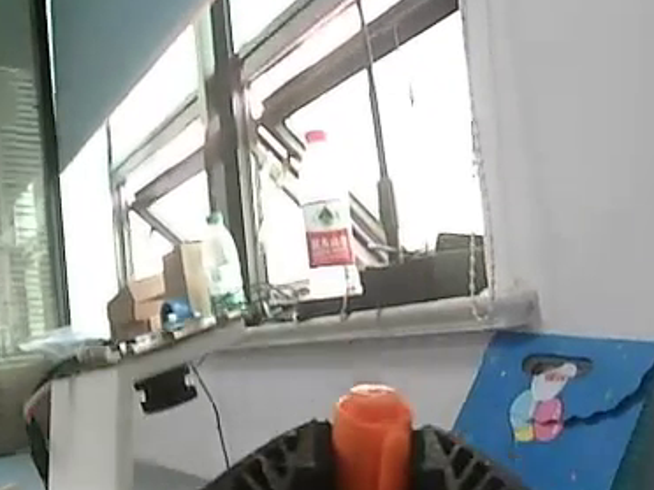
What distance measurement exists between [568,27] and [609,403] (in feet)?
0.95

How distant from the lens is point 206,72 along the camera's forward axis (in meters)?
1.54

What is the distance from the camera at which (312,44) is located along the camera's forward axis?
1.17 meters

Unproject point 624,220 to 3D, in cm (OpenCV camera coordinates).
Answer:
(21.8, -1.8, 57.0)

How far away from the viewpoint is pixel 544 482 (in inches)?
22.14

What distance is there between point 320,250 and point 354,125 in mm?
185

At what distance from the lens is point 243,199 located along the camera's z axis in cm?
140.5

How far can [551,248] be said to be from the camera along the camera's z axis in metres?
0.64

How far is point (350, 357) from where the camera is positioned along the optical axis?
36.66 inches

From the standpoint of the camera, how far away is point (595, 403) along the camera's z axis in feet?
1.84

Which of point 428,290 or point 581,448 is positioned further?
point 428,290

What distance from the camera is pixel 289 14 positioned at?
1.22 meters

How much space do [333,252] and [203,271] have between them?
462mm

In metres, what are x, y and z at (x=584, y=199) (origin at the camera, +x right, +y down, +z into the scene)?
(0.199, -0.036, 0.605)

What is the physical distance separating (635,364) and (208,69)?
1159mm

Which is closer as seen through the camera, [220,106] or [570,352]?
[570,352]

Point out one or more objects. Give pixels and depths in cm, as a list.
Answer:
- orange-capped pen (371, 475): 11.9 cm

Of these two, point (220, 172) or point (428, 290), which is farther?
point (220, 172)
